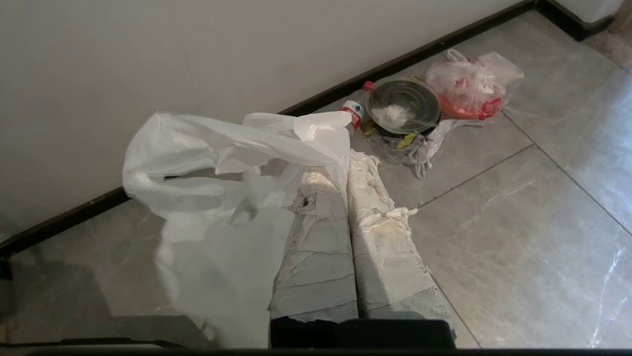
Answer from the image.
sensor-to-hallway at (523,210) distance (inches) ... 29
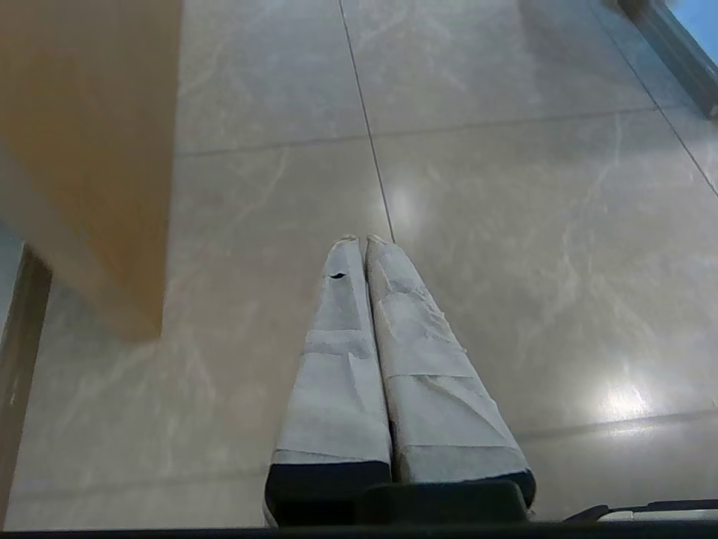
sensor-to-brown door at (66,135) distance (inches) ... 19
